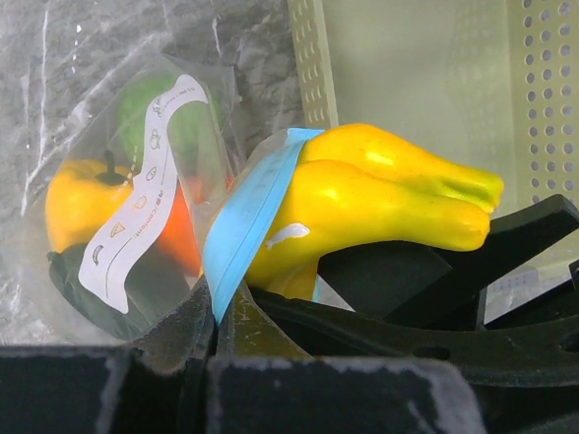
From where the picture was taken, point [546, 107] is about 376 millimetres away.
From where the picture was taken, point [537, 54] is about 373 millimetres away.
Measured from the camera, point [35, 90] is 297 millimetres away.
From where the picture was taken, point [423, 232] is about 150 millimetres away.
